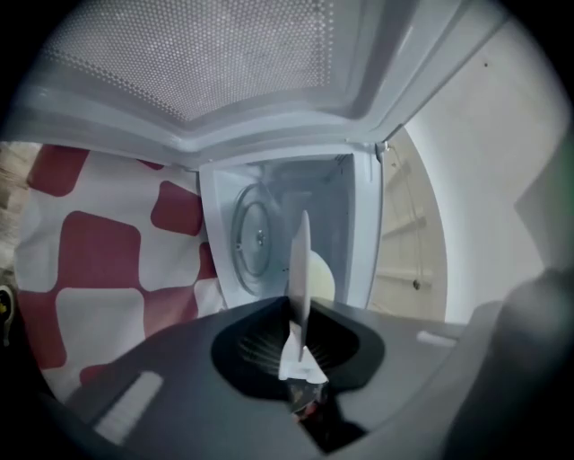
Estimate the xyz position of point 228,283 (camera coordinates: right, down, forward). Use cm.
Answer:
(-10.4, 9.2, 21.1)

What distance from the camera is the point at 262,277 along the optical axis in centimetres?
32.0

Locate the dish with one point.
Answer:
(300,269)

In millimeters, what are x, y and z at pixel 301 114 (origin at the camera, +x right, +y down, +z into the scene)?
(10, -92, 89)

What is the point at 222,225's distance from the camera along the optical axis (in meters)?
0.188

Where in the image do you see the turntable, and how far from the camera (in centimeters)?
(256, 237), 29.8 centimeters

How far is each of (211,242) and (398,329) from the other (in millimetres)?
230

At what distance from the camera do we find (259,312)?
0.072m

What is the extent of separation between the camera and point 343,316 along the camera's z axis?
6.4cm

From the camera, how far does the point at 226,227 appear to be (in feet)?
0.635

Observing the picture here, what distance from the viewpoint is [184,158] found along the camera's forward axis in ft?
0.406

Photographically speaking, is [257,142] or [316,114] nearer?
[316,114]

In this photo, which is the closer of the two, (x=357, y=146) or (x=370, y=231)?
(x=357, y=146)

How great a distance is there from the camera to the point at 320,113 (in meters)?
0.087

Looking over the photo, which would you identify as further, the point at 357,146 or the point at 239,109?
the point at 357,146

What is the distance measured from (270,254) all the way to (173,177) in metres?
0.297

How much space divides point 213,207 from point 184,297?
0.450 ft

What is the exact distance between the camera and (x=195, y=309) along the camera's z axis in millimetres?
167

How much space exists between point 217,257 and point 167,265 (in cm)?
7.6
